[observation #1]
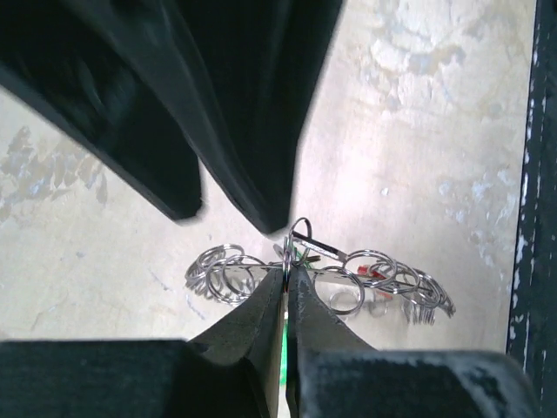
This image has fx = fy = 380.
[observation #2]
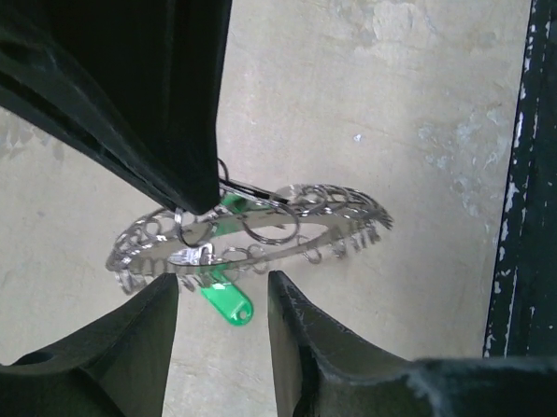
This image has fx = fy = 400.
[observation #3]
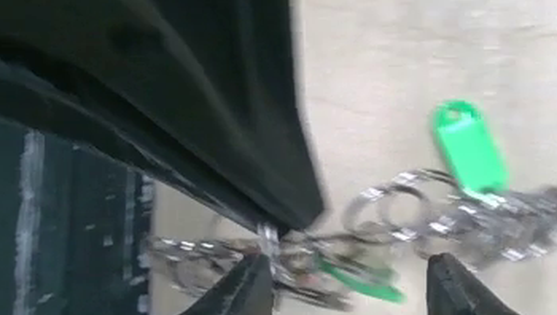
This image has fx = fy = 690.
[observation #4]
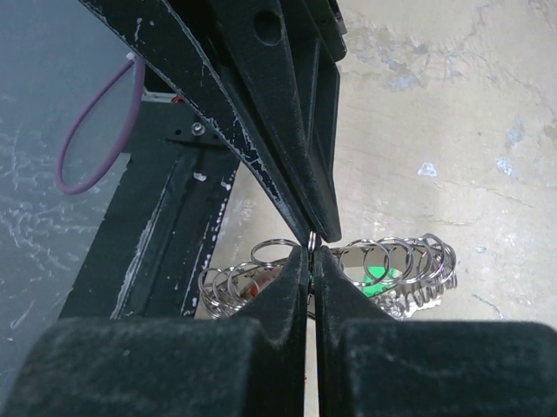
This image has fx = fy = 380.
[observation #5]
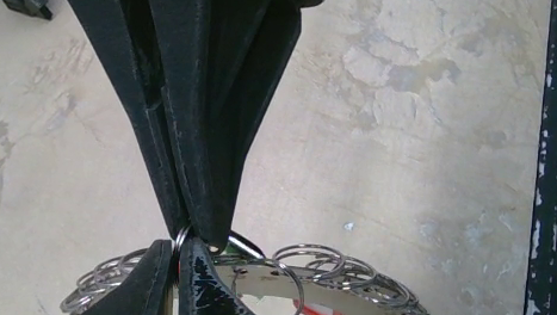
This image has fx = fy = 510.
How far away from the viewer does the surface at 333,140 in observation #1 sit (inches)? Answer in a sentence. The surface at 333,140 in observation #1 is at a depth of 12.6 inches.
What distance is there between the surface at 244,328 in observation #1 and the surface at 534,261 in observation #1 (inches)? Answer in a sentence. The distance separating the surface at 244,328 in observation #1 and the surface at 534,261 in observation #1 is roughly 9.3 inches.
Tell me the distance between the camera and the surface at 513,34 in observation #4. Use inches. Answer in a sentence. The estimated depth of the surface at 513,34 in observation #4 from the camera is 15.3 inches.
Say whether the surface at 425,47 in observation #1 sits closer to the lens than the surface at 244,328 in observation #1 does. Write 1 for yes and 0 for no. 0
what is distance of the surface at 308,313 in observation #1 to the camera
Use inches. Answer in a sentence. The surface at 308,313 in observation #1 is at a depth of 3.7 inches.
